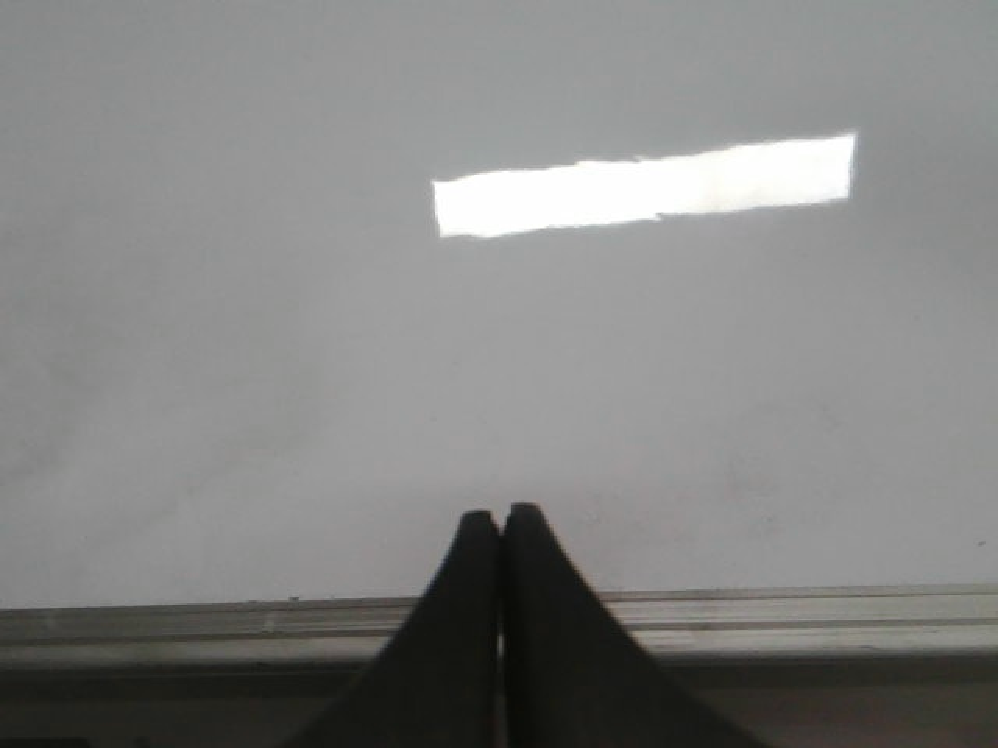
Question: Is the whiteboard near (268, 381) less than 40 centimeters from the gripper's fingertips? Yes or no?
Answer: Yes

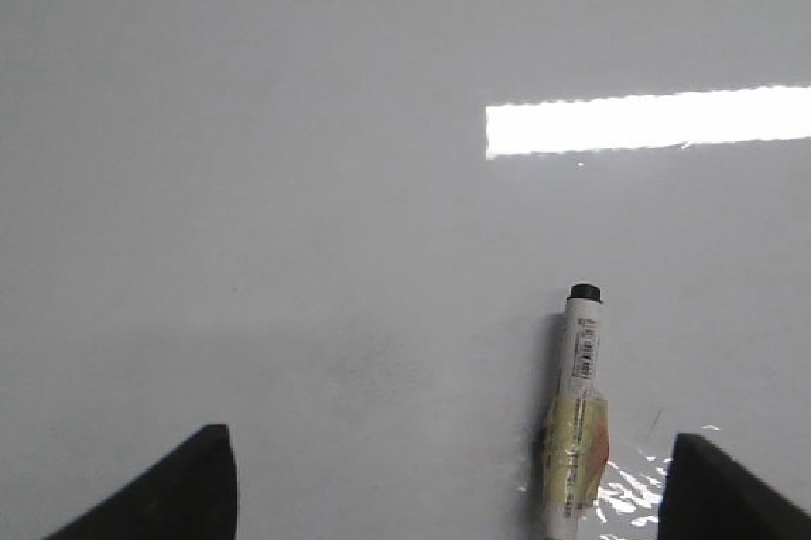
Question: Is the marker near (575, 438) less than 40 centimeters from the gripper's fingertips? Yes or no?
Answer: Yes

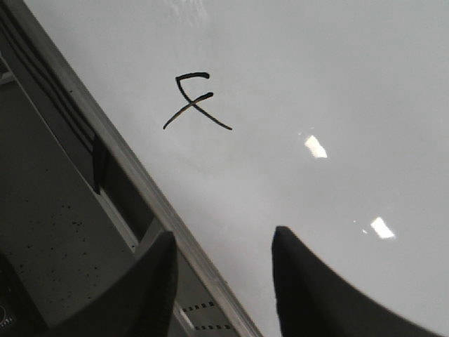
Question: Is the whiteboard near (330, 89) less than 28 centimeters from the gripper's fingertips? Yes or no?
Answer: Yes

